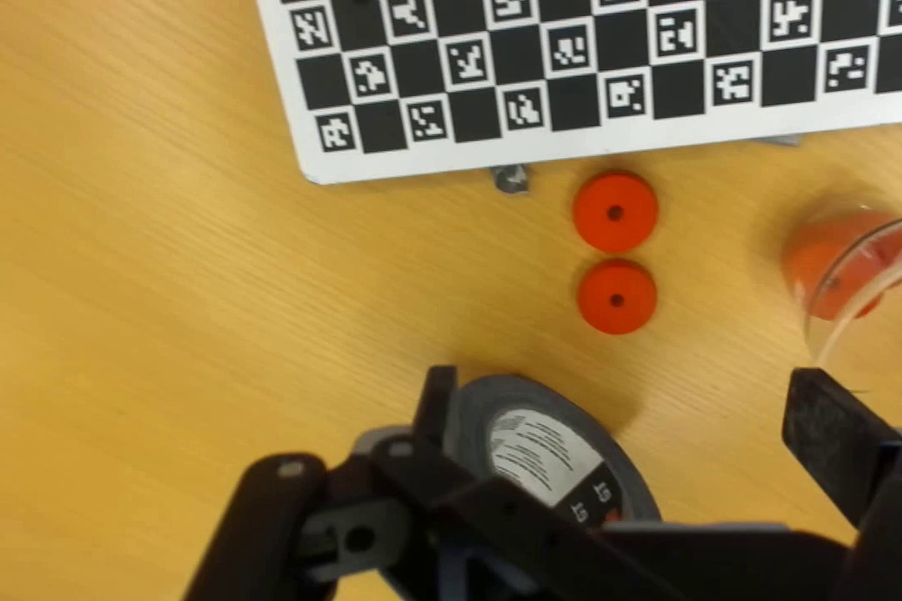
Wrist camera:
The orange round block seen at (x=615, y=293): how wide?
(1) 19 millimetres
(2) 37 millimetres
(2)
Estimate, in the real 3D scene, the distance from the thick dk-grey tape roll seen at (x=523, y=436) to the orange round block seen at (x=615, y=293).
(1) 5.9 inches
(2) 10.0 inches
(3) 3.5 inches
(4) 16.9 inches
(3)
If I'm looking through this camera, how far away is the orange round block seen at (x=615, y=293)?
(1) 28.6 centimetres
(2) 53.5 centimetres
(1)
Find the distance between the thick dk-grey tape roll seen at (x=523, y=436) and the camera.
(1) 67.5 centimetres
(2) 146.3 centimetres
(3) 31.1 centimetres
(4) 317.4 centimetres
(3)
